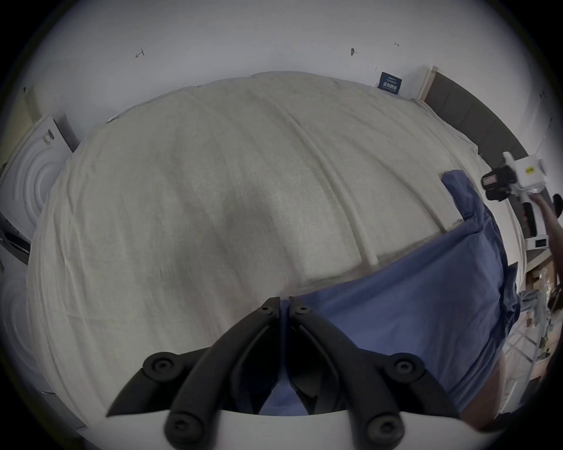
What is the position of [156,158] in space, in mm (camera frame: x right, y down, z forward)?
(-205, -110, 210)

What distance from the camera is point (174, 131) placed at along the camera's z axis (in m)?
0.25

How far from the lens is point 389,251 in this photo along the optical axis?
6.29 inches

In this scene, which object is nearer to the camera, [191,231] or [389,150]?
[191,231]

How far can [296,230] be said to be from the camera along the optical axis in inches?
6.41

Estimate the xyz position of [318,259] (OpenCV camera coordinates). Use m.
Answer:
(0.033, 0.032, 0.150)

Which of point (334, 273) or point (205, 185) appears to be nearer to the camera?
point (334, 273)

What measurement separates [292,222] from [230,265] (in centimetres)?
7.3

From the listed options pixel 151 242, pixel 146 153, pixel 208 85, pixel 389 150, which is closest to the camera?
pixel 151 242

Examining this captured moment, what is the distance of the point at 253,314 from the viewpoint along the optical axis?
0.280ft

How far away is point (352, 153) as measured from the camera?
0.23 m

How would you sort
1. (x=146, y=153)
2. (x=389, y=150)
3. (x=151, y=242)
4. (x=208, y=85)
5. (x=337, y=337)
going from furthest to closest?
(x=208, y=85)
(x=389, y=150)
(x=146, y=153)
(x=151, y=242)
(x=337, y=337)

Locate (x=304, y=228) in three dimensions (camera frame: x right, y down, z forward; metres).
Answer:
(0.022, 0.003, 0.164)

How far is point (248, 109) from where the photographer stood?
11.40 inches

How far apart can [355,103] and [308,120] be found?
0.24 m

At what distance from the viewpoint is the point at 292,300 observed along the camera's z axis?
4.06 inches

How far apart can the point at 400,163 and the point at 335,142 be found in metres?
0.13

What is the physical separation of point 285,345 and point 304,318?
0.085 ft

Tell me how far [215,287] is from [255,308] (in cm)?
4.0

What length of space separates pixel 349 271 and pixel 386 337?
0.258 feet

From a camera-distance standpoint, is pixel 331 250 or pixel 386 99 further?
pixel 386 99

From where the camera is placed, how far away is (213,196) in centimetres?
17.6

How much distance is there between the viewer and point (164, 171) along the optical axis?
19.5 cm
